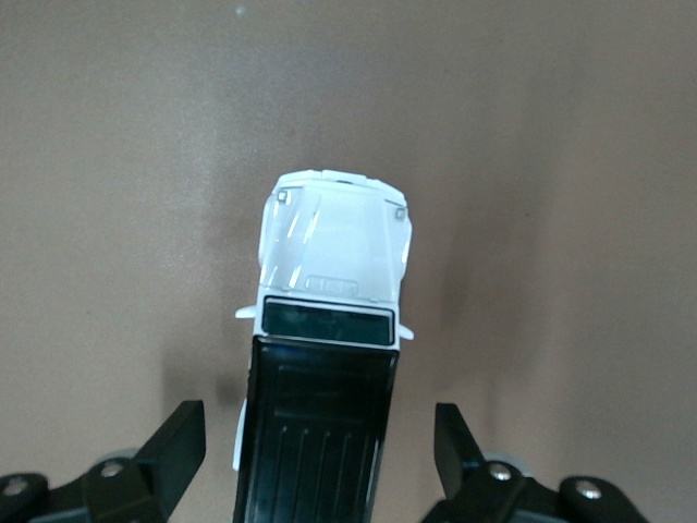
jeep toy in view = Yes.
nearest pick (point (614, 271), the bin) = Not in the image.
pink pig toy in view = No.
